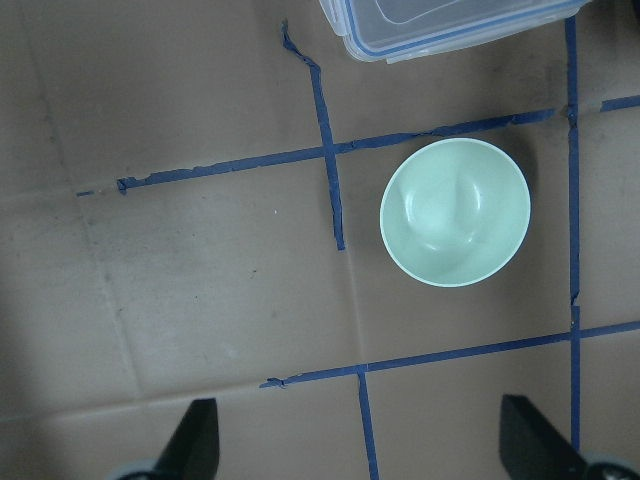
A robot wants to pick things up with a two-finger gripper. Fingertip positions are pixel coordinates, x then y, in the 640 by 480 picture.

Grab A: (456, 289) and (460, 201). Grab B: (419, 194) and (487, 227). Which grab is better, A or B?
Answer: A

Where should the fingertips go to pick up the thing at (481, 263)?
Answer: [[454, 198], [498, 140]]

